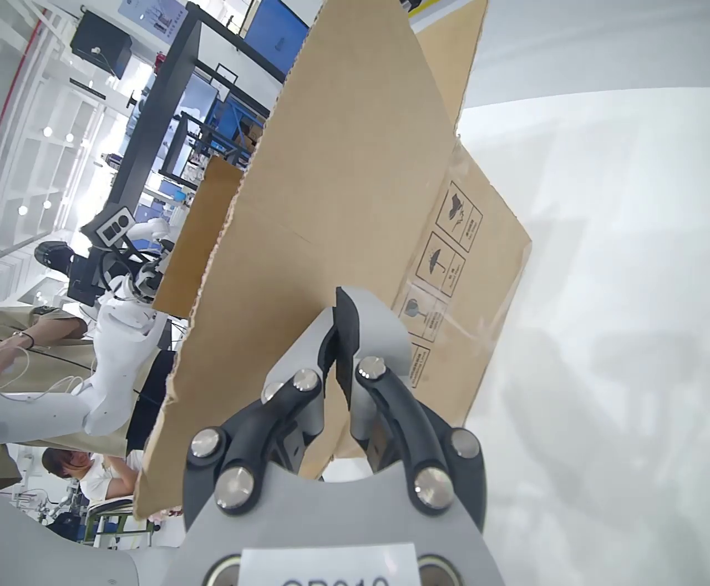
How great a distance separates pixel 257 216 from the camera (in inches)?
3.91

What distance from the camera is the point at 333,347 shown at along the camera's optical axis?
0.339 ft

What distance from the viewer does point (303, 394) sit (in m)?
0.078

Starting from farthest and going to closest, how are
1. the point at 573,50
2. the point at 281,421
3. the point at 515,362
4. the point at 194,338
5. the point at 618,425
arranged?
the point at 573,50, the point at 515,362, the point at 618,425, the point at 194,338, the point at 281,421

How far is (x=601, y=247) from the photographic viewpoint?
0.727 ft

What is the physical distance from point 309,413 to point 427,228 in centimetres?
13.1

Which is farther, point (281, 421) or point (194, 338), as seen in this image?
point (194, 338)

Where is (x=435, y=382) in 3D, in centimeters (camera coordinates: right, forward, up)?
(7.3, 22.3, -7.4)

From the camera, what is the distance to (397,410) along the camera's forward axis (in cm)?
7.3

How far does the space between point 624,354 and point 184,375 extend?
288 millimetres

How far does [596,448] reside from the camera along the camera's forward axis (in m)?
0.188

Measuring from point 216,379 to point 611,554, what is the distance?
28.3 cm

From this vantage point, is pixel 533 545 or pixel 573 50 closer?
pixel 533 545

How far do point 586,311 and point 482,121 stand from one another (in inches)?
12.07

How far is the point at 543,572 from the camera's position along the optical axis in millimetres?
186

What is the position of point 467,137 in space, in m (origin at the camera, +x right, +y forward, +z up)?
(0.180, 0.386, 0.232)

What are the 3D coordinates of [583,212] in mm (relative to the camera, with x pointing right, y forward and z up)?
(224, 239, 76)

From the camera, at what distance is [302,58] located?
0.093m

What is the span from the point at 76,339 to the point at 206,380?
42.98 inches

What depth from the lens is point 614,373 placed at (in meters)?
0.193

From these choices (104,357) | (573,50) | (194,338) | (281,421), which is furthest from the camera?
(573,50)

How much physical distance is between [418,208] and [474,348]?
0.515 feet

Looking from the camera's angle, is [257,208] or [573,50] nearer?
[257,208]
